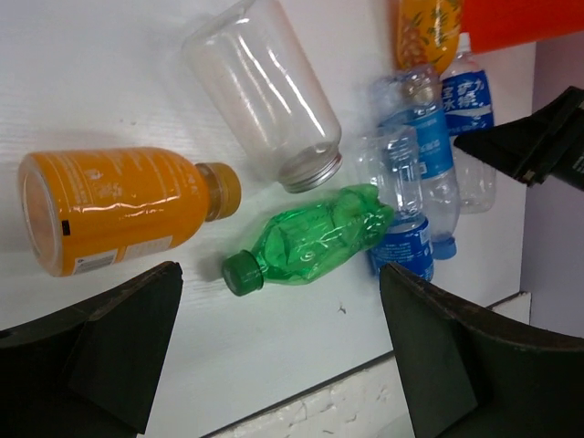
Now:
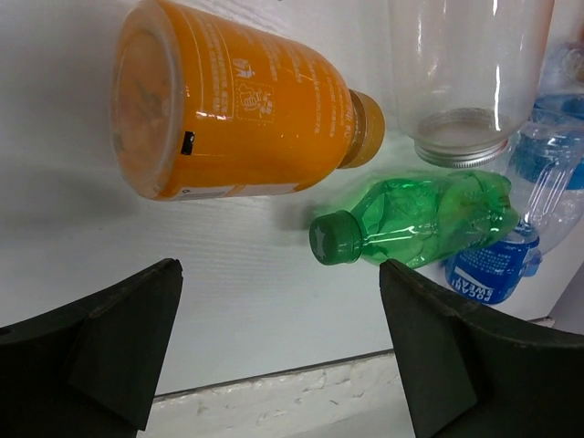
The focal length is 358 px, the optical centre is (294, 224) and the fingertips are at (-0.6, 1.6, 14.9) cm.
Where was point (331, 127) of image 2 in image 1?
[177, 190]
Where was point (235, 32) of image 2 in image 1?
[85, 154]
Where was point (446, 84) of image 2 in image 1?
[287, 137]
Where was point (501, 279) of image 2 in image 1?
[415, 263]
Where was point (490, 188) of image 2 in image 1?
[366, 196]
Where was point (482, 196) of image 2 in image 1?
[364, 205]
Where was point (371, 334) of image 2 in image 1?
[335, 354]
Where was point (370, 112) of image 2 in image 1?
[219, 172]
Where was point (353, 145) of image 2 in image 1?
[216, 198]
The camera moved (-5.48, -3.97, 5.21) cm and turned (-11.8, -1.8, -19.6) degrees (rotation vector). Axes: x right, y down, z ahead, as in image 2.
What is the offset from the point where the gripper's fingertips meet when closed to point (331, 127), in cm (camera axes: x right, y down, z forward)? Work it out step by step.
Match in image 1: (177, 190)
Lens distortion: small
Corrected for the turn = (177, 190) rotated by (11.8, 1.8, 19.6) degrees = (215, 77)
Disparity in x = 215 - 331 = -116 px
Pixels from centre = 215 - 294 = -79 px
Depth = (focal length · move right - pixels from centre · move ahead) / disparity = (358 · (-5.48) - (-79) · 5.21) / (-116) = (-1961.84 - (-411.59)) / (-116) = -1550.25 / (-116) = 13.4 cm
Right of the camera = (x - centre x) · depth / focal length = (331 - 294) · 13.4 / 358 = 1.4 cm
Down from the camera = (y - centre y) · depth / focal length = (127 - 224) · 13.4 / 358 = -3.6 cm
Offset = (right, down, depth) - fingertips = (1.4, -3.6, 13.4) - (-0.6, 1.6, 14.9) = (2.0, -5.2, -1.5) cm
Between the fingers? no
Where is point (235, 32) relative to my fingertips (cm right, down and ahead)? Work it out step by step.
Match in image 1: (85, 154)
Lens distortion: small
Corrected for the turn = (85, 154) rotated by (11.8, 1.8, 19.6) degrees = (133, 5)
Disparity in x = 133 - 235 = -102 px
Pixels from centre = 133 - 294 = -161 px
Depth = (focal length · move right - pixels from centre · move ahead) / disparity = (358 · (-5.48) - (-161) · 5.21) / (-102) = (-1961.84 - (-838.81)) / (-102) = -1123.03 / (-102) = 11.0 cm
Right of the camera = (x - centre x) · depth / focal length = (235 - 294) · 11.0 / 358 = -1.8 cm
Down from the camera = (y - centre y) · depth / focal length = (32 - 224) · 11.0 / 358 = -5.9 cm
Offset = (right, down, depth) - fingertips = (-1.8, -5.9, 11.0) - (-0.6, 1.6, 14.9) = (-1.2, -7.5, -3.9) cm
Between the fingers? no
